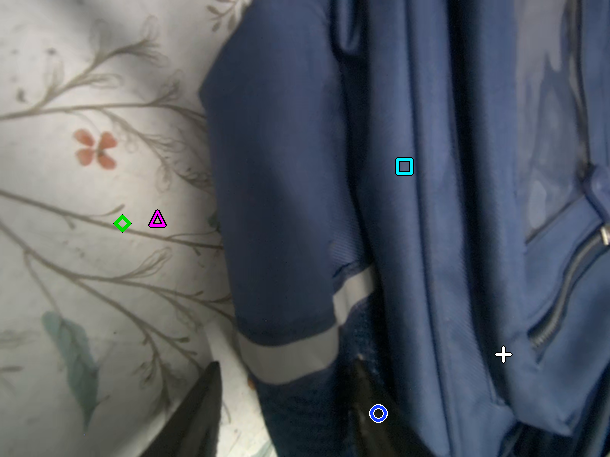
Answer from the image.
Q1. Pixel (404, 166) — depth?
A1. 0.081 meters

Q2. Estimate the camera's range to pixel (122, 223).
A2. 0.080 meters

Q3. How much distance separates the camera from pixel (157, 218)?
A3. 0.087 meters

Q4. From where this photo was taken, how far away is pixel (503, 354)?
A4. 0.101 meters

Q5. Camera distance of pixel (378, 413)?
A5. 0.069 meters

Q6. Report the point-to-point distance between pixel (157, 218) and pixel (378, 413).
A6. 0.088 meters

